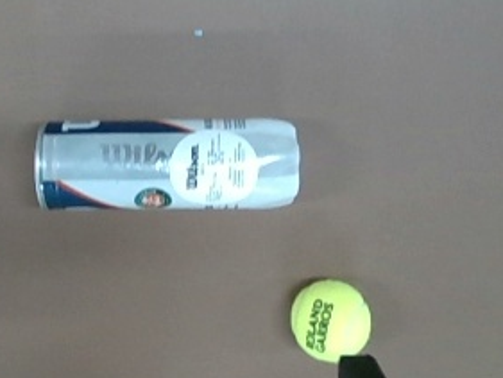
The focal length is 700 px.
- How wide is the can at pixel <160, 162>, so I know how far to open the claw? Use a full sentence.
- The can at pixel <160, 162> measures 7.2 centimeters across.
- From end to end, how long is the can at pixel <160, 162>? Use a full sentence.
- Measured end to end, the can at pixel <160, 162> is approximately 20.7 centimeters.
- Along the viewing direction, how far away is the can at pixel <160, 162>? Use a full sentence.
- In this image, the depth of the can at pixel <160, 162> is roughly 54.9 centimeters.
